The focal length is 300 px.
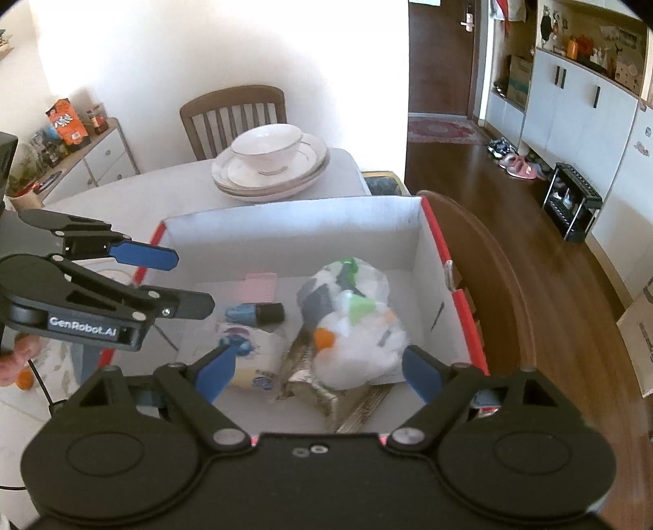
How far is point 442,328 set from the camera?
0.235 m

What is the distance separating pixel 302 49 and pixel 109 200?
874 mm

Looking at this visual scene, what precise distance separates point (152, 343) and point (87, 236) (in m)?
0.135

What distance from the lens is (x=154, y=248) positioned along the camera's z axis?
0.666 feet

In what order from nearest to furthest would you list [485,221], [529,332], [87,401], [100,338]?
[87,401], [100,338], [529,332], [485,221]

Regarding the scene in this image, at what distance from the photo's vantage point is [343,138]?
47.95 inches

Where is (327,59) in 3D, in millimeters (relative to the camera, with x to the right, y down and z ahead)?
(26, -841, 943)

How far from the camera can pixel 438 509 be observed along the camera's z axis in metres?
0.035

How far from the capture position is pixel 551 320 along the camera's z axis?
106.3 cm

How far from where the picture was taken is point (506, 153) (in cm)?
190.7

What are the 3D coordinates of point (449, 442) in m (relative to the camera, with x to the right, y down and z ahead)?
(0.026, 0.033, 0.051)

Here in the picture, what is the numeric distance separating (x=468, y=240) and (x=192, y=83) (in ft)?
3.966

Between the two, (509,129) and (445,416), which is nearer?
(445,416)

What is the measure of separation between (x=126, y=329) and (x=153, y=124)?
1.383 m

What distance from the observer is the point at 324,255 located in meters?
0.340

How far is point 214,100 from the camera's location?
0.998m

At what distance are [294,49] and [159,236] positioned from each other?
1.032 metres

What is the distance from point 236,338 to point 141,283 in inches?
4.11

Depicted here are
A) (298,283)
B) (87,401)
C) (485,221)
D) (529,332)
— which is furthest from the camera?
(485,221)

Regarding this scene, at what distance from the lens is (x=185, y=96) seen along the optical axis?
1.018m

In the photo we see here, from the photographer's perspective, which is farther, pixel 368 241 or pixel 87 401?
pixel 368 241

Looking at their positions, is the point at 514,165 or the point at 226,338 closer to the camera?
the point at 226,338

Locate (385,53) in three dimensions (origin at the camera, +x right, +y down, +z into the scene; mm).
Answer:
(249, -868, 916)
